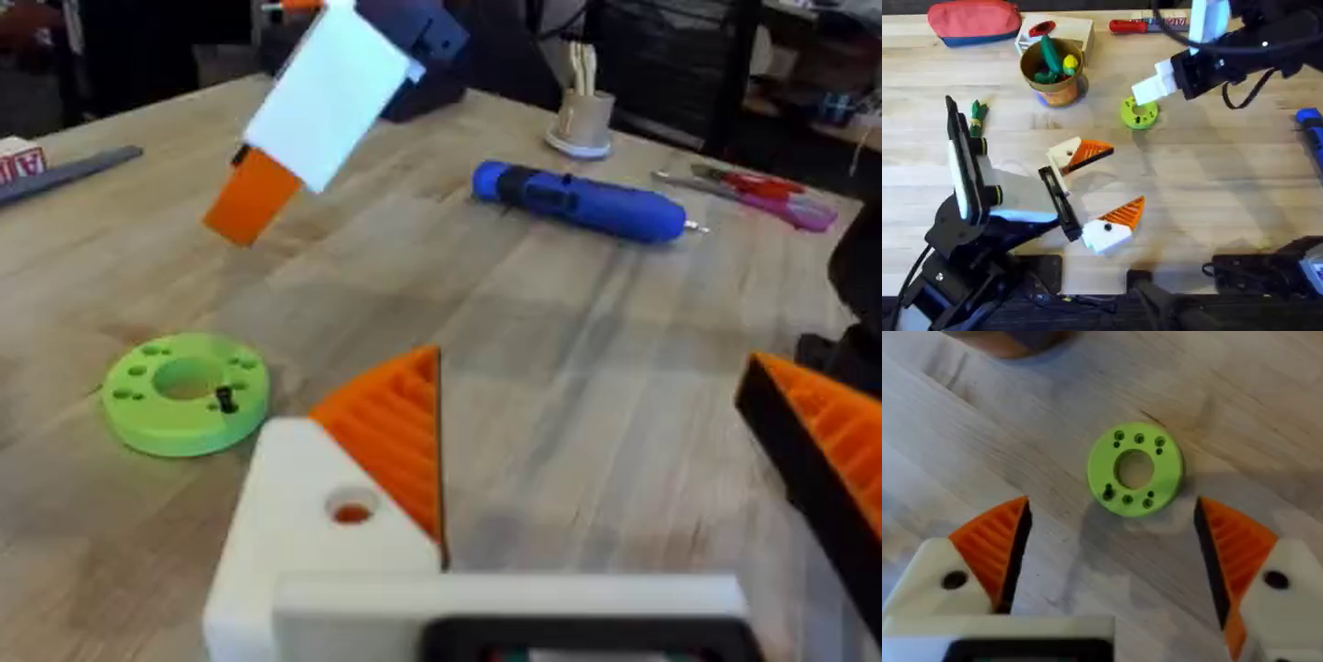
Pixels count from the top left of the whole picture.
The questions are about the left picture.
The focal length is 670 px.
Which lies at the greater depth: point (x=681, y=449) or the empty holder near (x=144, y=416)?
point (x=681, y=449)
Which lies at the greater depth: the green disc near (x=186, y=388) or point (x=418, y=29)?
green disc near (x=186, y=388)
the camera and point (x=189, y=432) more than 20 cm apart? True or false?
true
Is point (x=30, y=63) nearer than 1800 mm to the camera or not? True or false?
false
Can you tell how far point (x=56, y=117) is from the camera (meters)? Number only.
2.767
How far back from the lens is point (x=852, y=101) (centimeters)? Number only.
178.1
